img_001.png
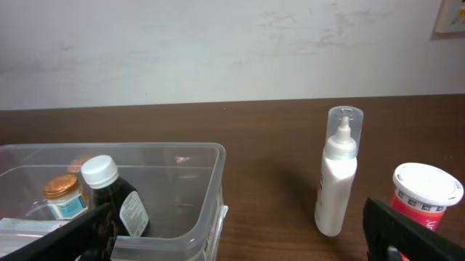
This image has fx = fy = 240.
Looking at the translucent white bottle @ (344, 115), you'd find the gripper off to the left in this shot.
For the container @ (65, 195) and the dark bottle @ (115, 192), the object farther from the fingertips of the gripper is the container.
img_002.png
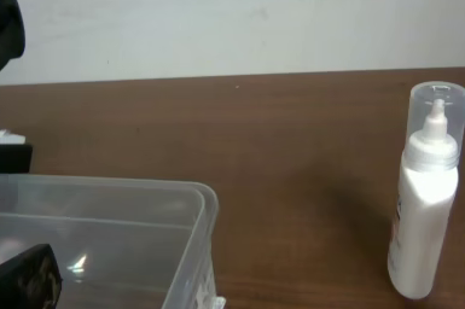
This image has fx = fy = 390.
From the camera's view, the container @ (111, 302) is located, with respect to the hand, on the left.
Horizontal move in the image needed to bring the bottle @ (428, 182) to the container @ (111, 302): left.
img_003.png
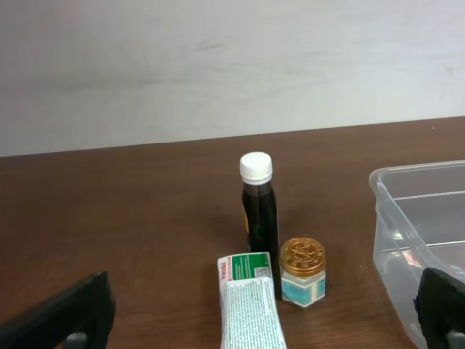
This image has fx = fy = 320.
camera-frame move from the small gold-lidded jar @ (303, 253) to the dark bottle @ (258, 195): 1.5 inches left, 1.9 inches up and 1.0 inches forward
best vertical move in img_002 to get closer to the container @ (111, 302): down
